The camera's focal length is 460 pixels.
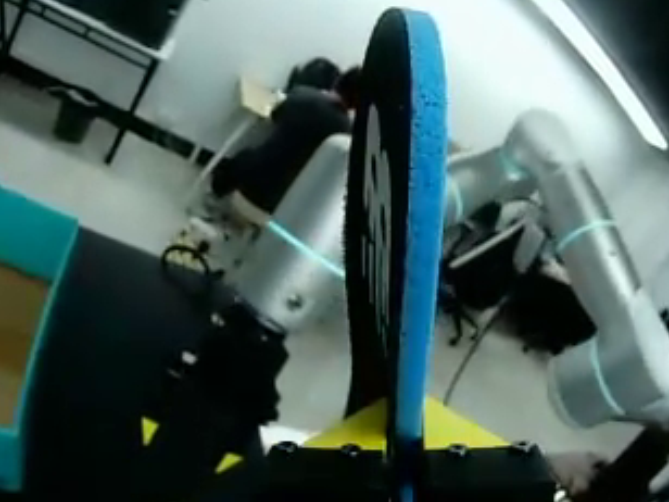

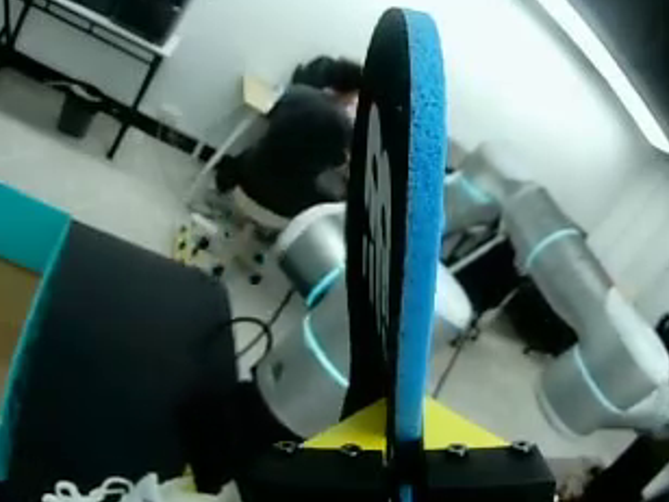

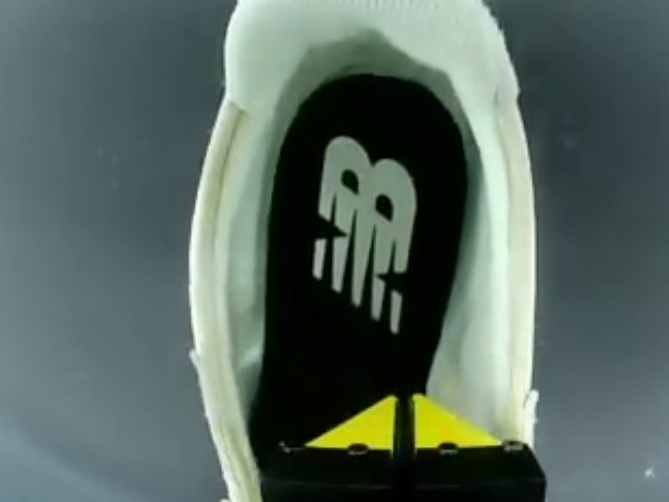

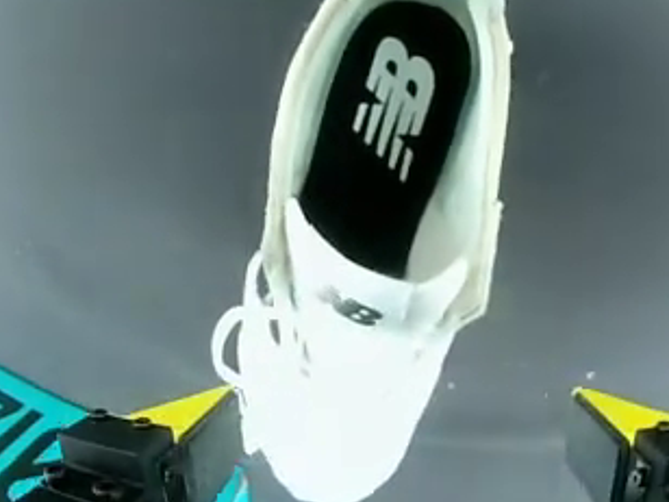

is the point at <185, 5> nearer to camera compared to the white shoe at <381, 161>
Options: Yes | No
No
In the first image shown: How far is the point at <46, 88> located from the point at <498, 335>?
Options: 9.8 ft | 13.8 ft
13.8 ft
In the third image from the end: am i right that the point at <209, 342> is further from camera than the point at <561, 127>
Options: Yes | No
No
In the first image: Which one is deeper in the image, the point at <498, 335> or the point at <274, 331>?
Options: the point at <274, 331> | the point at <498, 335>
the point at <498, 335>
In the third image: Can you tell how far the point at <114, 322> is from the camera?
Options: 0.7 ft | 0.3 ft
0.7 ft
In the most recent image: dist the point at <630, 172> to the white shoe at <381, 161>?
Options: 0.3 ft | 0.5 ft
0.5 ft
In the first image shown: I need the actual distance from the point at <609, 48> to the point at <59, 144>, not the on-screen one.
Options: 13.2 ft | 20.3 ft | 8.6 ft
13.2 ft
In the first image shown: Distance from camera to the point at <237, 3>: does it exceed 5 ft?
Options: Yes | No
Yes
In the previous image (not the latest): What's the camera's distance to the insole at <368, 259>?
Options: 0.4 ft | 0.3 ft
0.4 ft
